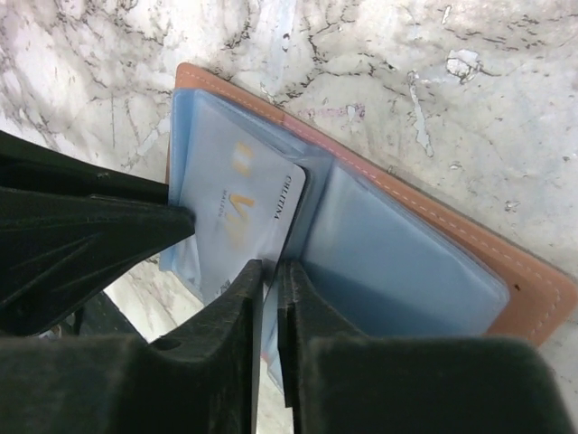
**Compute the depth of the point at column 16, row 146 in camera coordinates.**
13.7 centimeters.

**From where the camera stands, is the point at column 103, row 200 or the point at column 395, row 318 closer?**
The point at column 395, row 318.

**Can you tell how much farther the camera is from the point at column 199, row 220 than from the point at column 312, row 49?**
4.2 centimeters.

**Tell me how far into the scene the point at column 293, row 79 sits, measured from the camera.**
13.6 centimeters.

